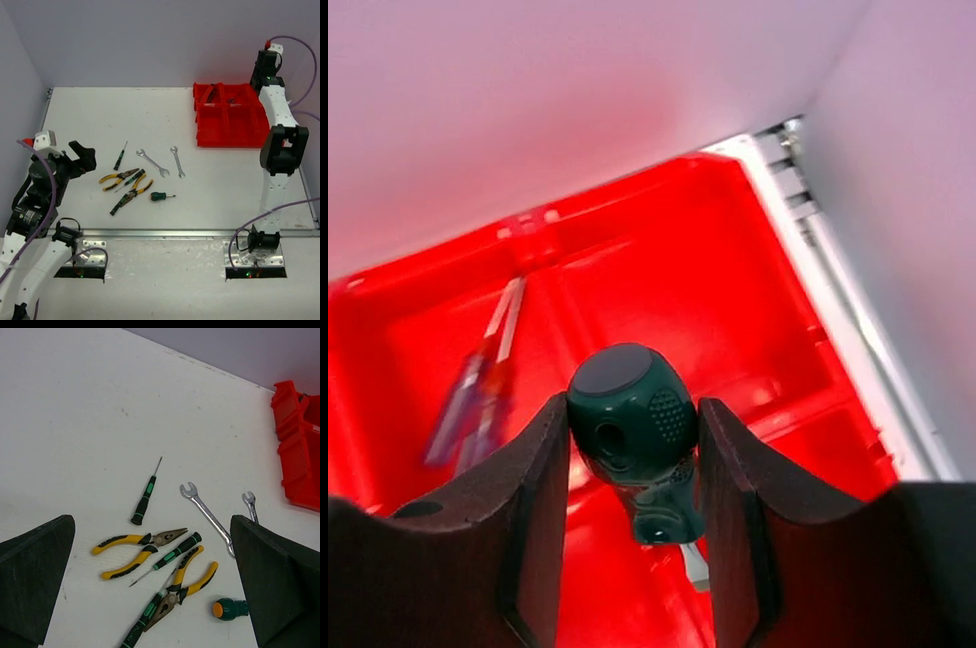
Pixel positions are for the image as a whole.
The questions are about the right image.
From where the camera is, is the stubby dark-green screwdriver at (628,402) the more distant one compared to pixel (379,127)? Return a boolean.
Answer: false
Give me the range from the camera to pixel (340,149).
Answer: Roughly 22.1 cm from the viewpoint.
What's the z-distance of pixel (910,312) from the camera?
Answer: Maybe 35.3 cm.
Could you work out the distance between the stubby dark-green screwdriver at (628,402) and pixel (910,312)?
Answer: I'd say 28.7 cm.
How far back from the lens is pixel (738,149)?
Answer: About 38.0 cm.
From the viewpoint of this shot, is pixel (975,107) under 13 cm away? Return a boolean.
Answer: false
